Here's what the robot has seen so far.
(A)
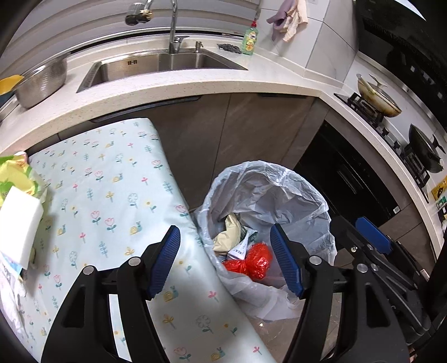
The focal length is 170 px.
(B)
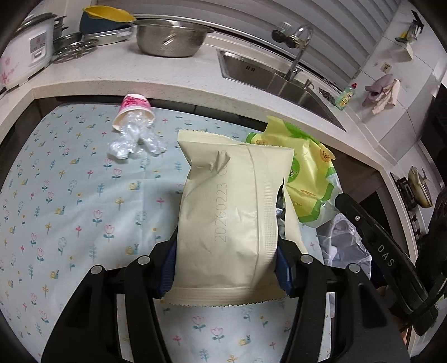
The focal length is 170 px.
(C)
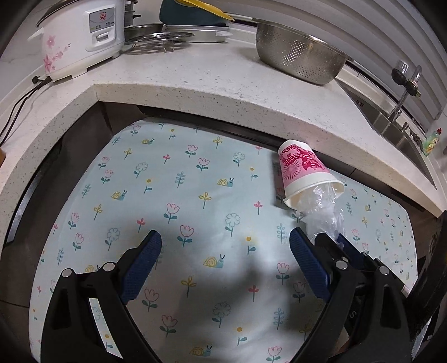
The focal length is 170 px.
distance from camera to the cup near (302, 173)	179 mm
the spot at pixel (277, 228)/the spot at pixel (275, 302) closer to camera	the spot at pixel (275, 302)
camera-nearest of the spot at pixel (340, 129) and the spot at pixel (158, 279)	the spot at pixel (158, 279)
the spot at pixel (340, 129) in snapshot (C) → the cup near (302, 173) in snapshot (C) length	121 mm
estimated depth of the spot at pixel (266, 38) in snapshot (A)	761 mm
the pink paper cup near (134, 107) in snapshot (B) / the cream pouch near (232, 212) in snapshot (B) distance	284 mm
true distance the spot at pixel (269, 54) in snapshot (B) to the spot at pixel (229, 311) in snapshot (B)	1033 mm
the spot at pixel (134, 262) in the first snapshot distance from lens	70 mm
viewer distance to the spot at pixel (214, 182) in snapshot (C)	210 mm
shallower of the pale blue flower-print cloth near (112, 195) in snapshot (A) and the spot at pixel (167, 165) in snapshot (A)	the pale blue flower-print cloth near (112, 195) in snapshot (A)
